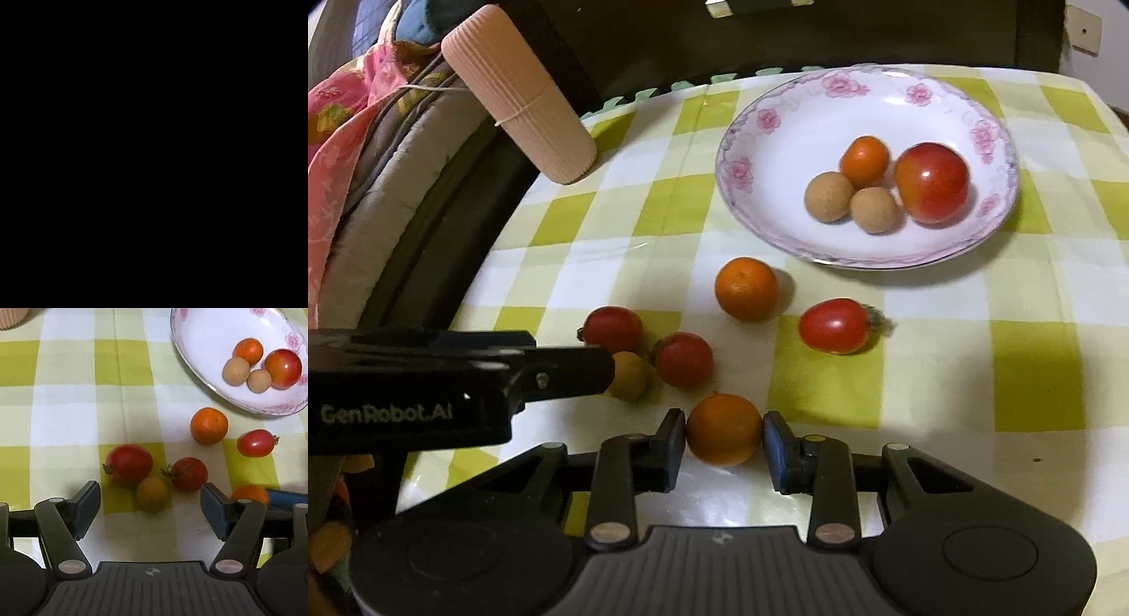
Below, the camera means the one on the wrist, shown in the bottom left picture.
Measured across, the longan located at (x=152, y=492) comes to 2.6 cm.
